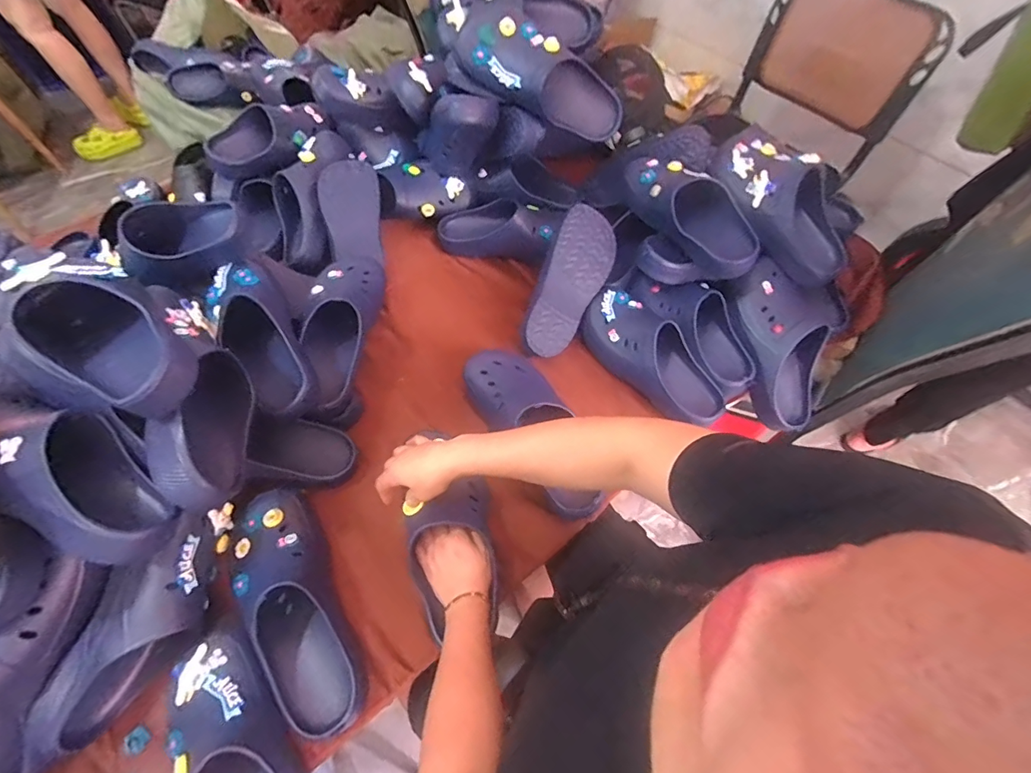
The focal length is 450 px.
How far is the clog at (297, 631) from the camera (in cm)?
56.2
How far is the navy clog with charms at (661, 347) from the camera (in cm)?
74.6
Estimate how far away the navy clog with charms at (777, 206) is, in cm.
78.1
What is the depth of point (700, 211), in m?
0.723
